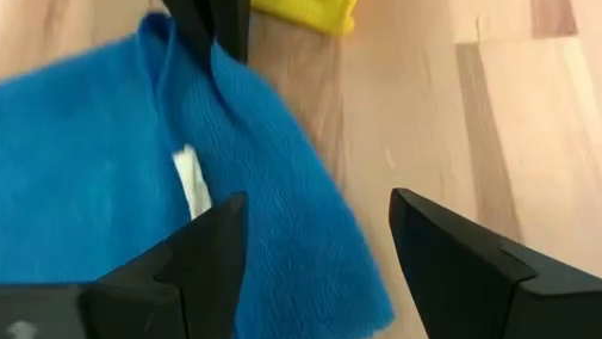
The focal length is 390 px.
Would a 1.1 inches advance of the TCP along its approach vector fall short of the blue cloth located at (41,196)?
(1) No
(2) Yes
2
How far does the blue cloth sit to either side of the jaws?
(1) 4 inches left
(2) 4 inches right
1
